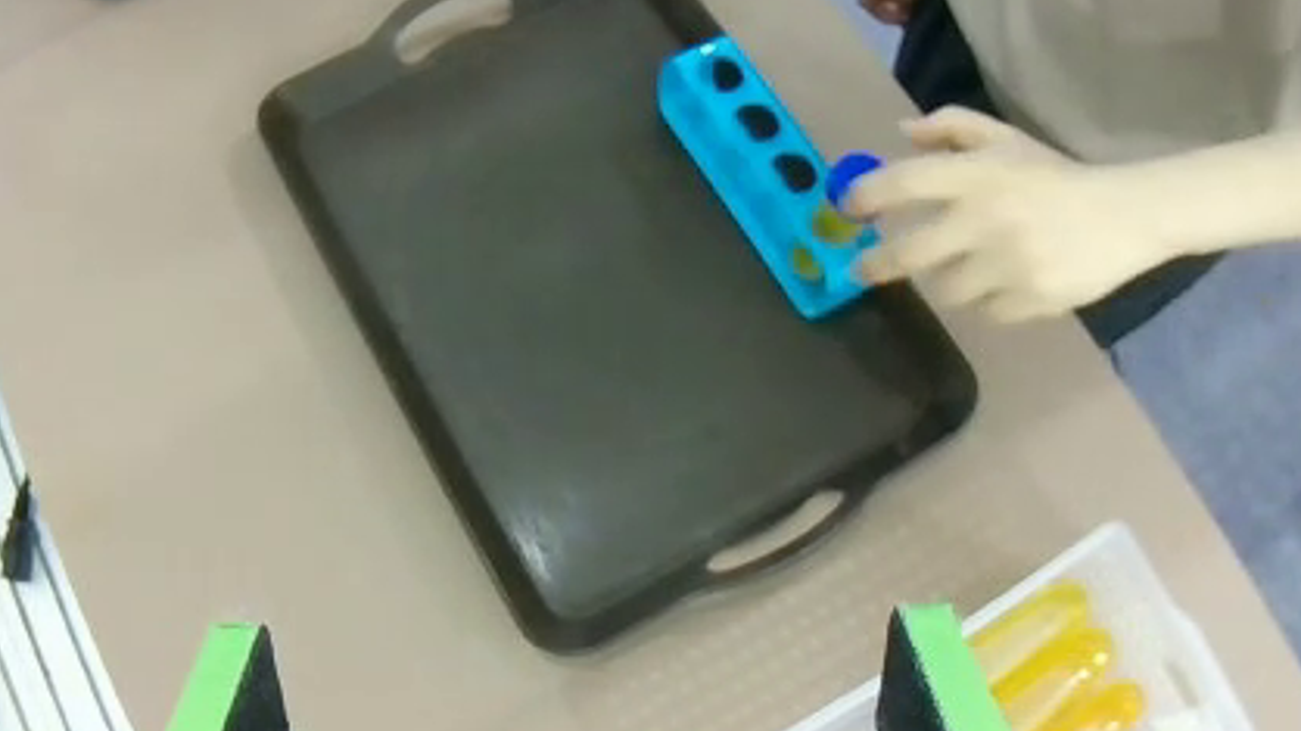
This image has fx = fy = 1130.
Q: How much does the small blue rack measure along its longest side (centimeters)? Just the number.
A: 17.3
